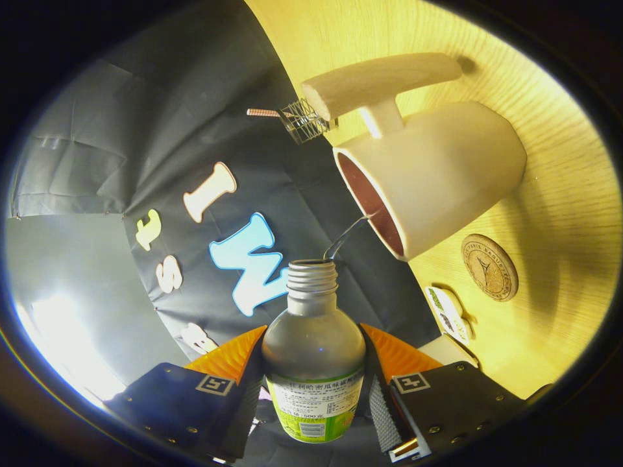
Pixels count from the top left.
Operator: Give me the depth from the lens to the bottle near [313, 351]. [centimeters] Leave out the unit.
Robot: 9.0
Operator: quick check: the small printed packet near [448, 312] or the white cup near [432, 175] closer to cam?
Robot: white cup
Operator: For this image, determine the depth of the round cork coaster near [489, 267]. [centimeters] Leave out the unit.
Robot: 15.2
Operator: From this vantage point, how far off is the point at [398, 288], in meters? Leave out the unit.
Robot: 0.584
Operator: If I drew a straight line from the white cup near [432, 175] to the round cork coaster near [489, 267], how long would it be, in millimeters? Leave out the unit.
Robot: 159
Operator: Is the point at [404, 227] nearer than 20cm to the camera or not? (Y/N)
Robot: Y
